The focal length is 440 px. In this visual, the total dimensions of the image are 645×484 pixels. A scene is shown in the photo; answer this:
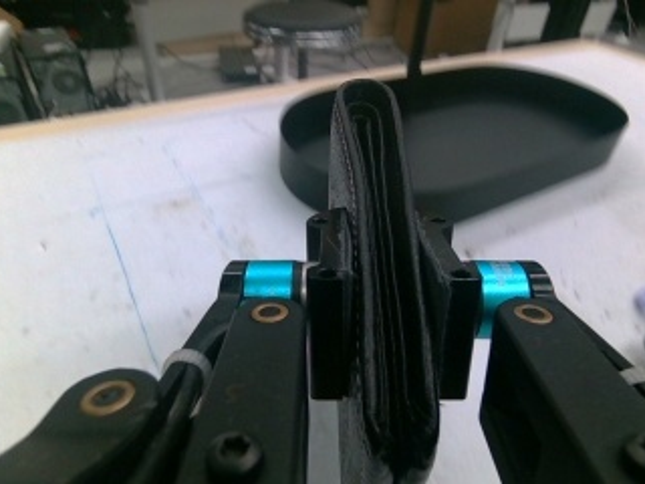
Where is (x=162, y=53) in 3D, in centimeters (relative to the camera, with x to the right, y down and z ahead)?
(-82.1, -96.8, 226.4)

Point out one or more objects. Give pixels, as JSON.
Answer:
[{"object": "wallet", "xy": [371, 152]}]

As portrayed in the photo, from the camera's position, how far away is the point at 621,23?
9.866 feet

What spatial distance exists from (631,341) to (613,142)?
0.178m

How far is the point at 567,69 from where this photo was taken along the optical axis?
20.37 inches

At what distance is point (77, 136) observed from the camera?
333 millimetres

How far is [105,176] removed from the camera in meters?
0.293

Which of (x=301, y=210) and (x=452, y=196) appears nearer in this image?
(x=452, y=196)

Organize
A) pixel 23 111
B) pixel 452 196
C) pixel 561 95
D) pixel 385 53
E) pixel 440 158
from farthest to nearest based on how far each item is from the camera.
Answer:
pixel 385 53, pixel 23 111, pixel 561 95, pixel 440 158, pixel 452 196

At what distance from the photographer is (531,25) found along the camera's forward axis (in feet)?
6.734

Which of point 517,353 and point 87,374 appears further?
point 87,374

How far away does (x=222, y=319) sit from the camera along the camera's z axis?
0.083m

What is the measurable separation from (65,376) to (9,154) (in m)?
0.208

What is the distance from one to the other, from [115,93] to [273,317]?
2044 millimetres

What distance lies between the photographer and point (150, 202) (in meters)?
0.271

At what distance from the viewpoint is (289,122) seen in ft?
1.031

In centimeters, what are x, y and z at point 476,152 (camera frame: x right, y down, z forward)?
(12.2, -7.1, 34.1)

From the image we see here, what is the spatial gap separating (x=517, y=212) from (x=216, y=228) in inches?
7.45
